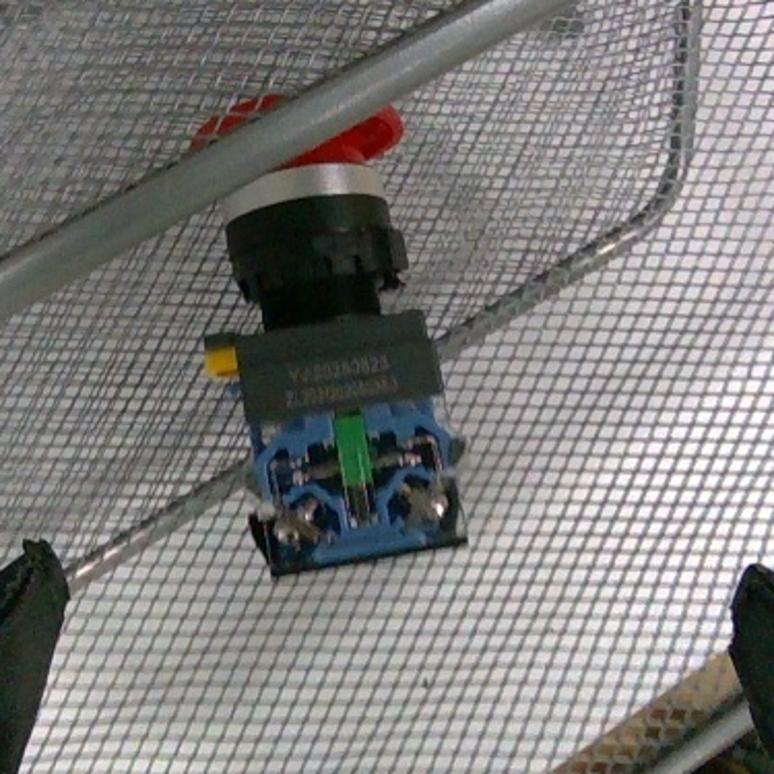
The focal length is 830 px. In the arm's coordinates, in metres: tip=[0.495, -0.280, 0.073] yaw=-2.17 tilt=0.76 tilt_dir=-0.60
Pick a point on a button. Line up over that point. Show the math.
Button: pixel (341, 415)
Where the gripper would land: (360, 563)
Offset right in the image ~ -0.004 m
Offset up in the image ~ 0.024 m
Image right, in the arm's axes = (cos(yaw), sin(yaw)) = (cos(-2.17), sin(-2.17)) = (-0.564, -0.826)
Image up, in the arm's axes = (-sin(yaw), cos(yaw)) = (0.826, -0.564)
Move = offset right * image right + offset up * image up = -0.004 * (-0.564, -0.826) + 0.024 * (0.826, -0.564) = (0.022, -0.010) m
Goal = tip + move = (0.495, -0.280) + (0.022, -0.010) = (0.517, -0.290) m
Distance to move = sqrt(0.022**2 + (-0.010)**2) = 0.024 m
Lined up before moving (within 0.02 m)? 0.024 >= 0.02, so no
